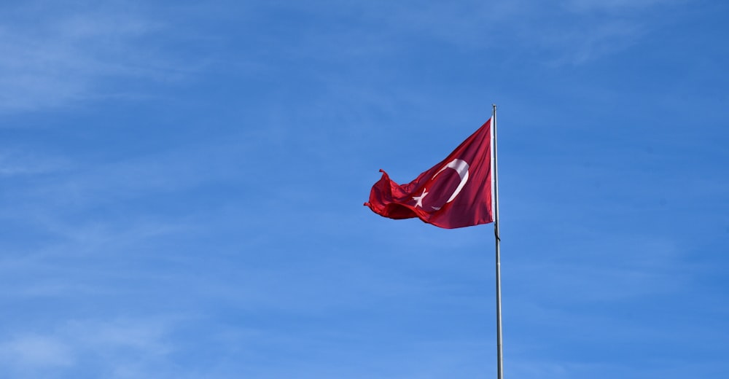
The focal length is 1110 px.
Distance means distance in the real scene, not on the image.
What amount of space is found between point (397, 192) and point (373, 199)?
1.01 m

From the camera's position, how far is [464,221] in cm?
4316

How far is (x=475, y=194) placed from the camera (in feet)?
142

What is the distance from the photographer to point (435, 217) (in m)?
43.5

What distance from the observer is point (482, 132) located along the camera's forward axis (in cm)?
4459

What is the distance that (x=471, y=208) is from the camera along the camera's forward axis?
142 feet

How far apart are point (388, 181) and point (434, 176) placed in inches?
74.3

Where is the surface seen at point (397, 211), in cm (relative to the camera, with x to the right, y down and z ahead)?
(133, 89, 4438)

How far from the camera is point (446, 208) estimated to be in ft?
143

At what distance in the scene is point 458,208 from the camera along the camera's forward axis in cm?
4353

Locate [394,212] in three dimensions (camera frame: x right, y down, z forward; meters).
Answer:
(1.21, 0.92, 44.41)

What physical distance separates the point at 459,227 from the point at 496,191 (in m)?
2.06

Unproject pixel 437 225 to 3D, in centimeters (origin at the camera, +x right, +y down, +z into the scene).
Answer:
(282, 140, 4322)

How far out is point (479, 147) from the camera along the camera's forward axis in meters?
44.2

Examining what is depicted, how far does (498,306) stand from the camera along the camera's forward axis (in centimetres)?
4019

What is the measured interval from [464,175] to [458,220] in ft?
6.19

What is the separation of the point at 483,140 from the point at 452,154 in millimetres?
1376

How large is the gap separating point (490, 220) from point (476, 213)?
75 centimetres
